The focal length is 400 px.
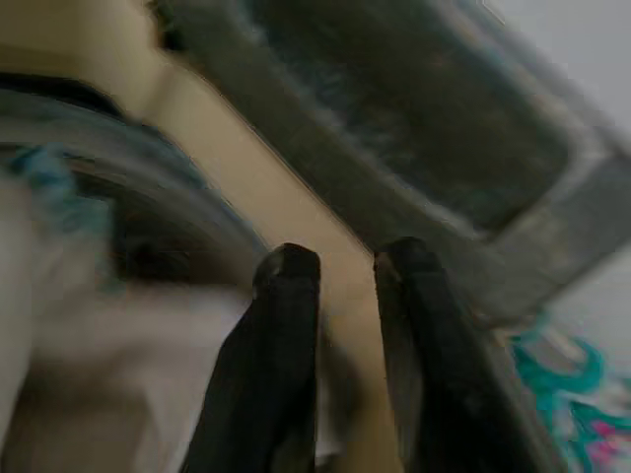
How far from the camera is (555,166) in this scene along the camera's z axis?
0.26 meters

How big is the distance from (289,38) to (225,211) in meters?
0.16

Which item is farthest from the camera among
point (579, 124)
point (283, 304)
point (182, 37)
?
point (182, 37)

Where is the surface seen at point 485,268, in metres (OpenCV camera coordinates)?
(0.123, 0.028, 0.287)

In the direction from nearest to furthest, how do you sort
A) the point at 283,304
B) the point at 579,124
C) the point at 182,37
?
the point at 283,304
the point at 579,124
the point at 182,37

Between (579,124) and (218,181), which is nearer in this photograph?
(579,124)

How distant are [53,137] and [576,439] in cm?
53.8

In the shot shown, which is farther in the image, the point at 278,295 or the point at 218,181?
the point at 218,181

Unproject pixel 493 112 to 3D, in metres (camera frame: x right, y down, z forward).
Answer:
(0.123, -0.081, 0.274)

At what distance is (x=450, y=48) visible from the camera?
10.86 inches

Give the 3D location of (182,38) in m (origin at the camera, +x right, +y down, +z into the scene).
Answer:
(-0.110, -0.158, 0.329)

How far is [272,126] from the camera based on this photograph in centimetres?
32.4

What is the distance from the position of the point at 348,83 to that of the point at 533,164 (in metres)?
0.15

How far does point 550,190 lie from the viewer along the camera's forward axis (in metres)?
0.27

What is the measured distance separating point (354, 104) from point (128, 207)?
225 millimetres

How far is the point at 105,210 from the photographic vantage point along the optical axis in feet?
1.19

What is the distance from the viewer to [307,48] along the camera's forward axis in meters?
0.31

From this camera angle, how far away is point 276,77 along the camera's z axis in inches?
12.57

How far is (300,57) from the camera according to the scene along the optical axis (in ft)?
1.03

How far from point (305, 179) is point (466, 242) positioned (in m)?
0.13

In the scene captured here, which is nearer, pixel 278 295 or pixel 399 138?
pixel 278 295

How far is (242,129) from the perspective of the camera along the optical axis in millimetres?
336

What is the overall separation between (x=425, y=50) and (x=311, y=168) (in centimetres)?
12.0
